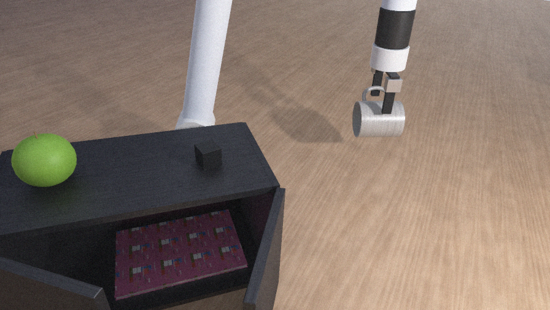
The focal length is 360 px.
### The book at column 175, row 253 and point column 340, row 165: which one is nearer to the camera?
The book at column 175, row 253.

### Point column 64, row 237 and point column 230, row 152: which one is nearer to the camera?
Point column 230, row 152.

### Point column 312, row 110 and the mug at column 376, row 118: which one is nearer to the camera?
The mug at column 376, row 118.

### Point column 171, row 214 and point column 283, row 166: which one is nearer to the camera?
Point column 171, row 214.

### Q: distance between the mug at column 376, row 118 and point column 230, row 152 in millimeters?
384 millimetres.

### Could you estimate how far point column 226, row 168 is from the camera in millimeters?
573 millimetres.

